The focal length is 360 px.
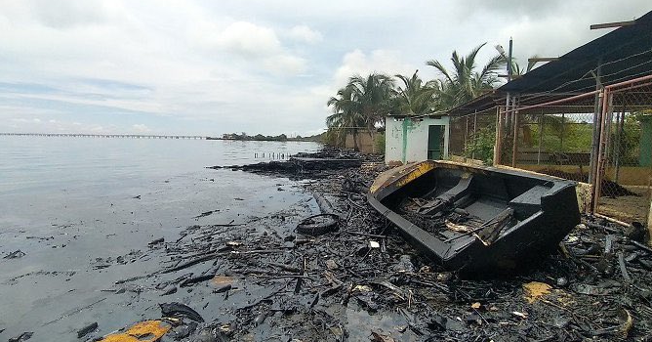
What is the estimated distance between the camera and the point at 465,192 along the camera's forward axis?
22.2 ft

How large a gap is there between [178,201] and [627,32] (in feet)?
40.9

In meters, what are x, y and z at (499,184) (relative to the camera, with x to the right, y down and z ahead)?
(2.83, 0.21, 5.97)

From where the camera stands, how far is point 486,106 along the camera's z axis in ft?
51.1

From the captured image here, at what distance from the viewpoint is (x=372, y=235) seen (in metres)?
6.57

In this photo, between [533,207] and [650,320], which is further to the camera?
[533,207]

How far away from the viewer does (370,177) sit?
49.8 ft

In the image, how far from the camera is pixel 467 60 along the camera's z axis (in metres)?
22.8

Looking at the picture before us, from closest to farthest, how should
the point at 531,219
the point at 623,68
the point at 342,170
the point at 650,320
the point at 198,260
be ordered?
1. the point at 650,320
2. the point at 531,219
3. the point at 198,260
4. the point at 623,68
5. the point at 342,170

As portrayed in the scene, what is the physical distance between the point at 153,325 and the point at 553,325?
12.6ft

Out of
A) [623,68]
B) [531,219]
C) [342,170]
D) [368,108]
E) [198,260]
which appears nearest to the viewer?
[531,219]

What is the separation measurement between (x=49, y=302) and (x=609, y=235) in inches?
300

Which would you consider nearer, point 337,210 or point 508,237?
point 508,237

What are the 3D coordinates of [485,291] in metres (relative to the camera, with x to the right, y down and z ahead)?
(1.75, 1.32, 4.01)

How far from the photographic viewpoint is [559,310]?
11.6ft

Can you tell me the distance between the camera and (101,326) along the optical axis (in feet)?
12.9

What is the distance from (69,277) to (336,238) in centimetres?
428

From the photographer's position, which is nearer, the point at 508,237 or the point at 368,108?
the point at 508,237

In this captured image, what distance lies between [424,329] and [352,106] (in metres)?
31.8

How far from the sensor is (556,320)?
3.36 metres

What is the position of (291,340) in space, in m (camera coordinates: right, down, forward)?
(-0.33, 1.59, 3.41)

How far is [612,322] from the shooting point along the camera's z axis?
3.22 metres

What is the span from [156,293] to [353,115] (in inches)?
1268
